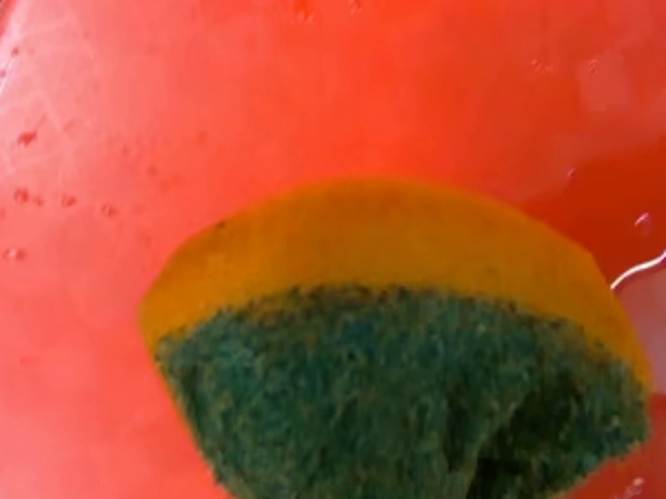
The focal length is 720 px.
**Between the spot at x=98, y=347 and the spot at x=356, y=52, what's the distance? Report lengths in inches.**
3.5 inches

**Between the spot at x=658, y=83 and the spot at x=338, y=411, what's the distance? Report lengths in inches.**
5.3 inches

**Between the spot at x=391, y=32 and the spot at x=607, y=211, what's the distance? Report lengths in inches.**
2.6 inches

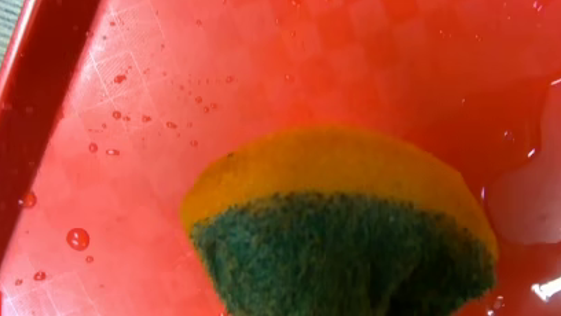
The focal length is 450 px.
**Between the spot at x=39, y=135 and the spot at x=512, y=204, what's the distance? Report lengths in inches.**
6.8 inches

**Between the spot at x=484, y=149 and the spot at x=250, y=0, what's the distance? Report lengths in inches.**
4.0 inches

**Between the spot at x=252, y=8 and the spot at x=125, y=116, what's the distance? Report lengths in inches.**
2.3 inches

